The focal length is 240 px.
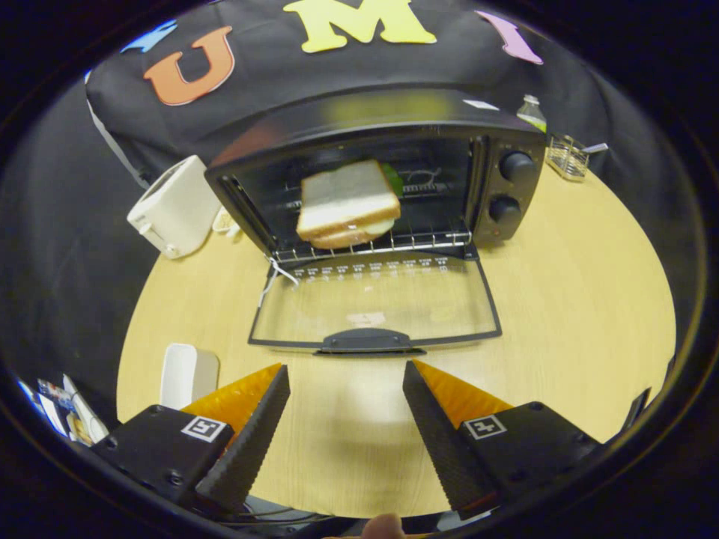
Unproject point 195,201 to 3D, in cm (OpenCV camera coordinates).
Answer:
(-35.0, -17.2, 41.2)

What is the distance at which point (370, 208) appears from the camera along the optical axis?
234mm

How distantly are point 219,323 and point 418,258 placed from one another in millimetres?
311

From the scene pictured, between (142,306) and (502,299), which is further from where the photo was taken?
(142,306)

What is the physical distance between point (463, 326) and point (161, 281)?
594 millimetres

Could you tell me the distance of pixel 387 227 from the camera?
24.6 centimetres

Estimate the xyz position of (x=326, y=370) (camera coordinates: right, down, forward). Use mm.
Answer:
(-37, 131, 251)

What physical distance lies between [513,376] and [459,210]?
240mm

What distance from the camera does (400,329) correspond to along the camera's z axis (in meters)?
0.260

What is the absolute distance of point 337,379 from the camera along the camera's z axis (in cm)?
24.2

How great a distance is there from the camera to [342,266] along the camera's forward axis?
1.007ft

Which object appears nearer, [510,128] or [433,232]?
[510,128]

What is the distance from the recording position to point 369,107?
0.209m

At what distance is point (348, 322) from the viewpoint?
0.277 meters

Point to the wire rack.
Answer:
(386, 242)

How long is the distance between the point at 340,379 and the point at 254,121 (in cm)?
72.2

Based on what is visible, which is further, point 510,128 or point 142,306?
point 142,306

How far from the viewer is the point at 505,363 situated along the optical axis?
0.215 metres

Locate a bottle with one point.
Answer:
[532, 111]
